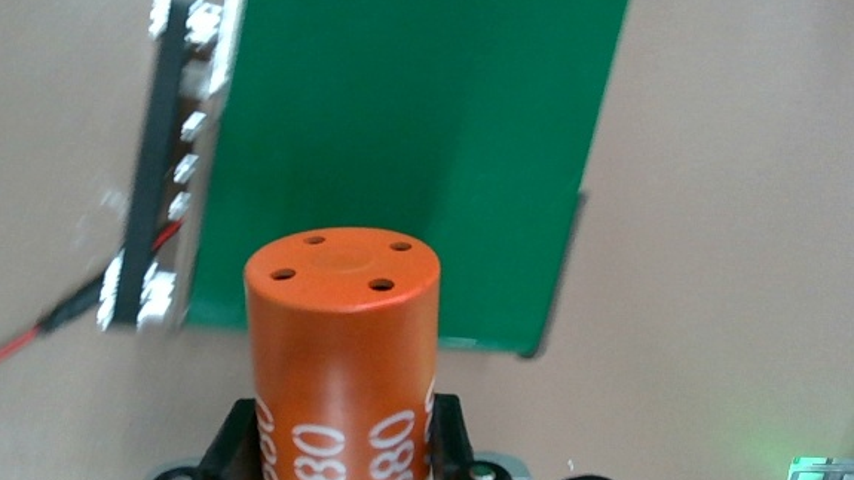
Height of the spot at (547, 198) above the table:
0.07 metres
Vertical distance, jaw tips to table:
0.13 metres
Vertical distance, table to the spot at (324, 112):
0.07 metres
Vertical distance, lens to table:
0.27 metres
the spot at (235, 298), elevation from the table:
0.07 metres
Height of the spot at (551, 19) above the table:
0.07 metres
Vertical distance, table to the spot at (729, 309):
0.00 metres
